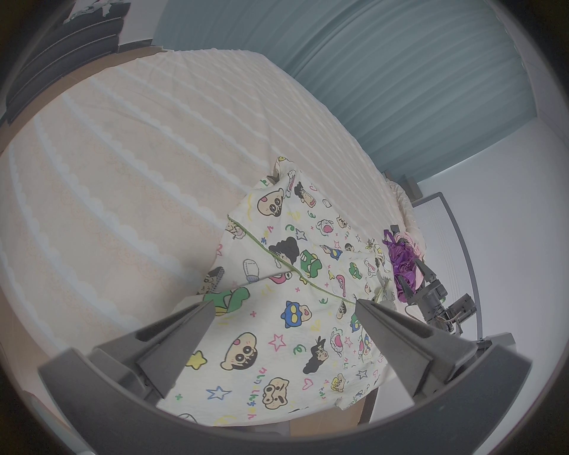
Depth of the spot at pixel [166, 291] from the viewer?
Approximately 12.8cm

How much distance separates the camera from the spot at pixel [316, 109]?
Approximately 70.6cm

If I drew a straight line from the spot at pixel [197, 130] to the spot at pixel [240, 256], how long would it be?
Approximately 22.7cm

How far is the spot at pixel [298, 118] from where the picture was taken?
Approximately 49.1cm

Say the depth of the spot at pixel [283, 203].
Approximately 26.5cm

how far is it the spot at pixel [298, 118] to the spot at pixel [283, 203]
Approximately 42.6cm

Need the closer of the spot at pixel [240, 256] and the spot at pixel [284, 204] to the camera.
The spot at pixel [240, 256]

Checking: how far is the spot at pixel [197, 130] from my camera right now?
Approximately 21.7cm

